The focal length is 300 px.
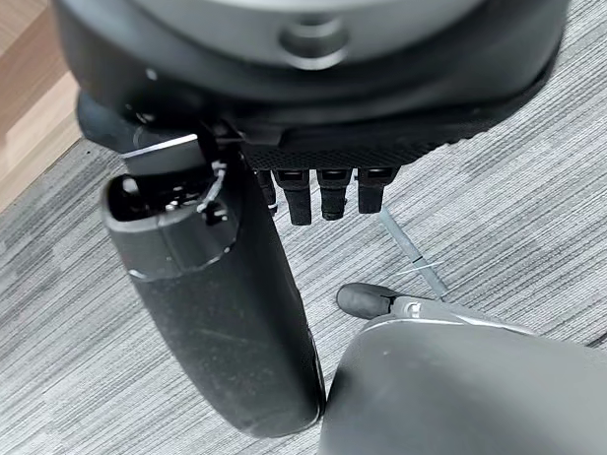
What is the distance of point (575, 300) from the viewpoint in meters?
0.513

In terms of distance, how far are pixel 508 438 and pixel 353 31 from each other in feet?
0.350

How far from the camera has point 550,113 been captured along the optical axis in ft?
1.806

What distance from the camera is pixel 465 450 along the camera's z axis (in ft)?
0.267

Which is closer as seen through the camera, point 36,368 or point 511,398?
point 511,398

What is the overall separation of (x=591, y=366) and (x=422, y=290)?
46.1 centimetres

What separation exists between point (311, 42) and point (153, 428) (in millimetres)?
828

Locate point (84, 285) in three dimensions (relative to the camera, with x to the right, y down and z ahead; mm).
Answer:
(-541, 143, 724)

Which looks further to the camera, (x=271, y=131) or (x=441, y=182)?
(x=441, y=182)

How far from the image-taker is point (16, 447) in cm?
74.7

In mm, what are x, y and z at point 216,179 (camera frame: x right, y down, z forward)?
(-18, -10, 63)

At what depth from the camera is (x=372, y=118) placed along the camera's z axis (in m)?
0.062

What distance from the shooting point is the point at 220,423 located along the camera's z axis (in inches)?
23.87

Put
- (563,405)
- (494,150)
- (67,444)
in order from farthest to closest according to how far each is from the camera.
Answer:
(67,444)
(494,150)
(563,405)

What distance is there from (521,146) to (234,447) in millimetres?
808

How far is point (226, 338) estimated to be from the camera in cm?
7.3

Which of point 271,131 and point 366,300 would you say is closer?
point 271,131

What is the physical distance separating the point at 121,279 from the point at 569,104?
0.976m

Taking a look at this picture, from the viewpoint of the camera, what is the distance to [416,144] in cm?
7.4

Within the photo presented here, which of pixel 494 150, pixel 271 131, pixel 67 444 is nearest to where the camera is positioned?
pixel 271 131

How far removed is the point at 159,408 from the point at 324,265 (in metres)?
0.484

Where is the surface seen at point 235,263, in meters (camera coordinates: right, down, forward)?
(-0.016, 0.008, 0.067)

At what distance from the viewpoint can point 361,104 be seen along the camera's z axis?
57 millimetres
